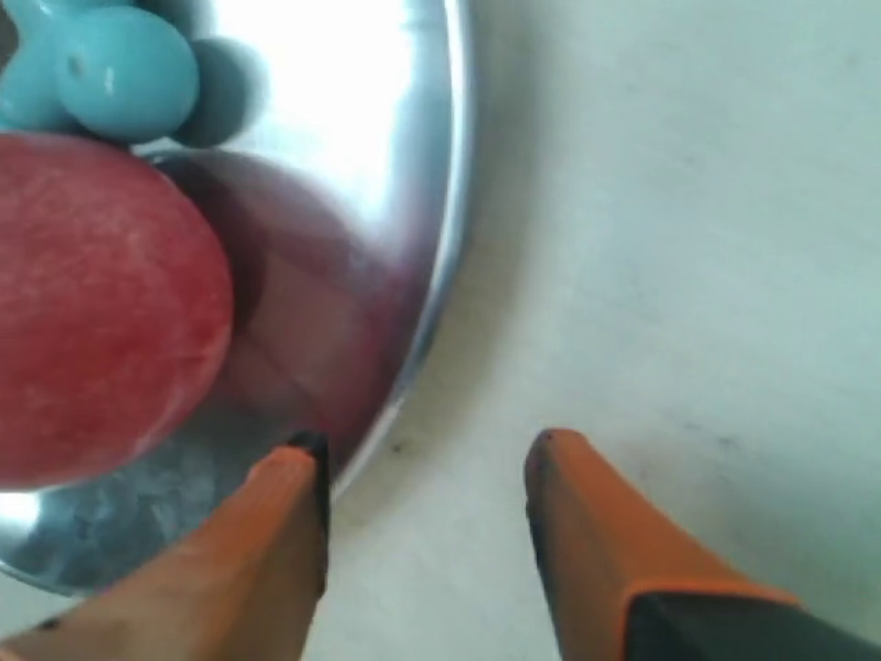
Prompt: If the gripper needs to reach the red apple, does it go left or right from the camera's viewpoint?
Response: left

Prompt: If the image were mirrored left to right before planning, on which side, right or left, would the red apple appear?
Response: right

